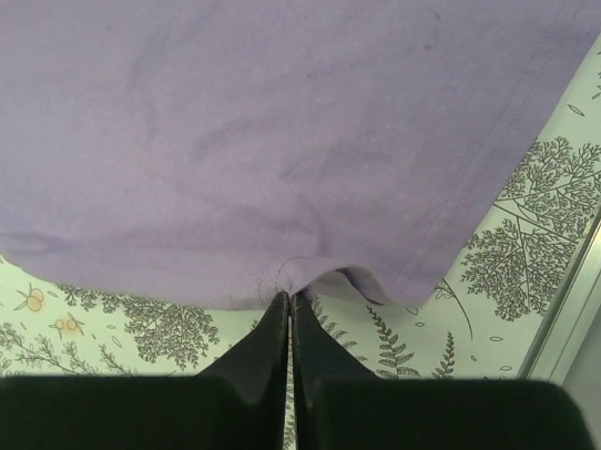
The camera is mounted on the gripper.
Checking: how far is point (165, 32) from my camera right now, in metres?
0.244
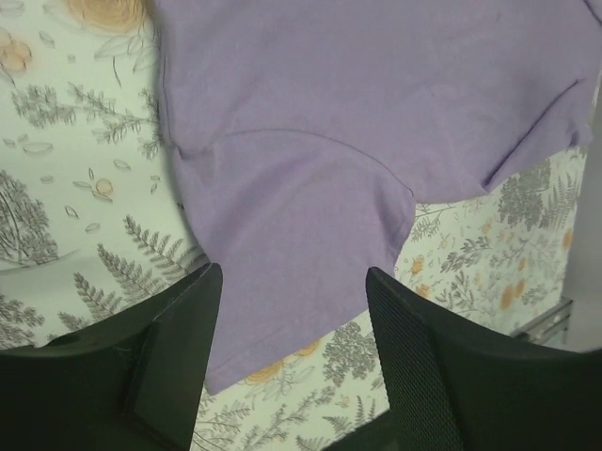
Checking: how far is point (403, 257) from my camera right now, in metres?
0.349
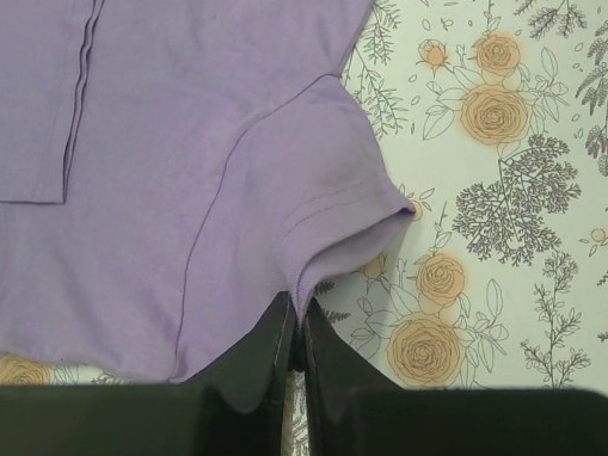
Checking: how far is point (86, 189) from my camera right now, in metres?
0.299
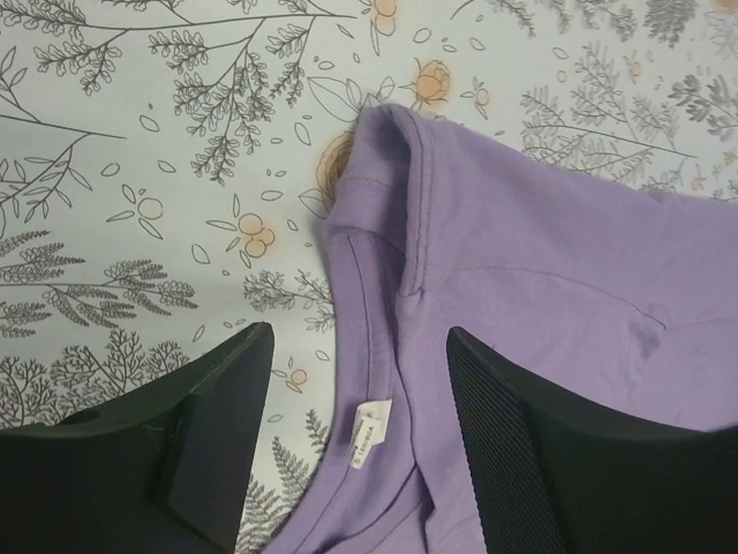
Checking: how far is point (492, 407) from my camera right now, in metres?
0.098
